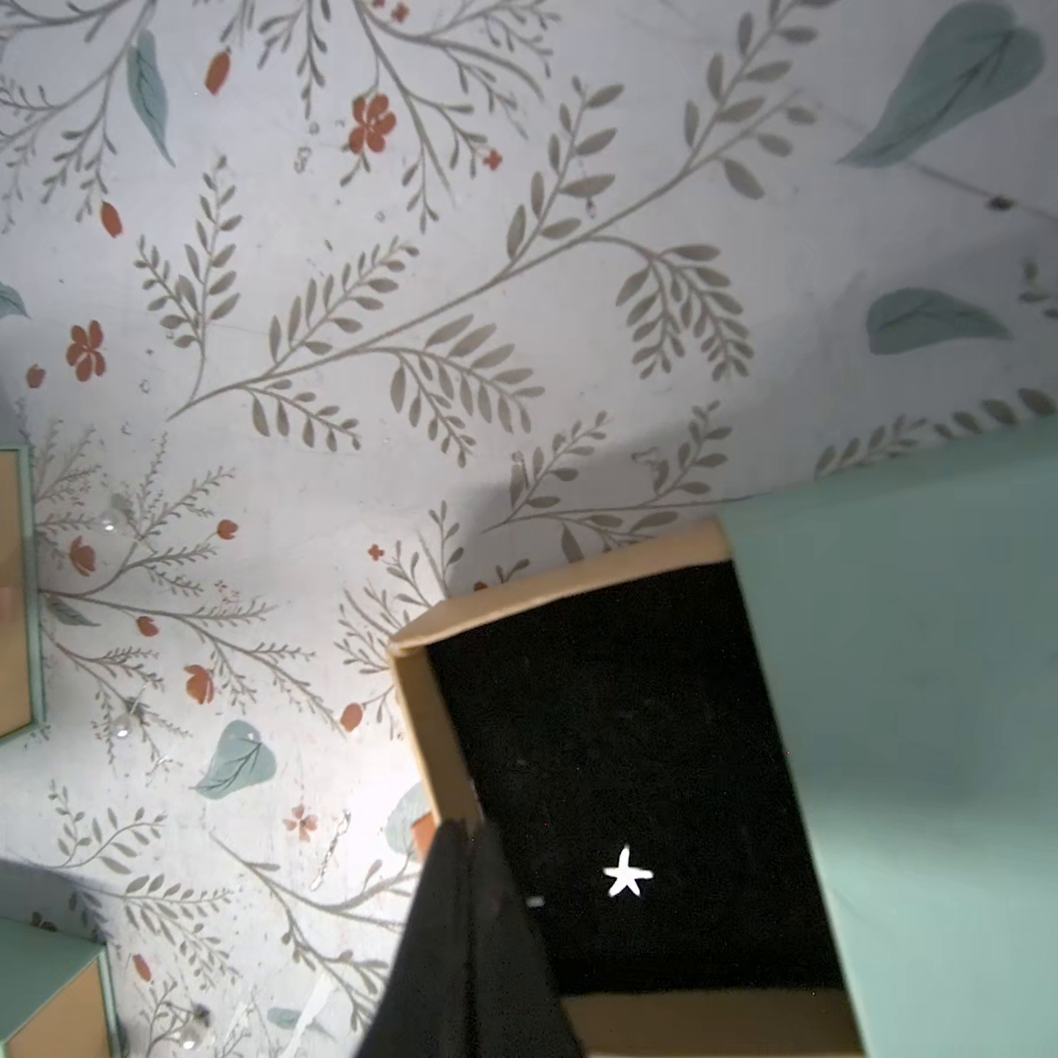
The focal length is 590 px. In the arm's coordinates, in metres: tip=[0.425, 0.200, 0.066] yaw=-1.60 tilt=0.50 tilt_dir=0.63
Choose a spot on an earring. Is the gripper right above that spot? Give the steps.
Earring: pixel (628, 870)
Where the gripper would land: (531, 758)
Offset right in the picture ~ 0.021 m
Offset up in the picture ~ -0.020 m
Picture right, in the arm's axes = (cos(yaw), sin(yaw)) = (cos(-1.60), sin(-1.60)) = (-0.029, -1.000)
Picture up, in the arm's axes = (-sin(yaw), cos(yaw)) = (1.000, -0.029)
Move = offset right * picture right + offset up * picture up = 0.021 * (-0.029, -1.000) + (-0.020) * (1.000, -0.029) = (-0.021, -0.020) m
New position = tip + move = (0.425, 0.200) + (-0.021, -0.020) = (0.404, 0.180) m
Distance to move = sqrt((-0.021)**2 + (-0.020)**2) = 0.029 m
Lined up (within 0.02 m)? 0.029 >= 0.02, so no
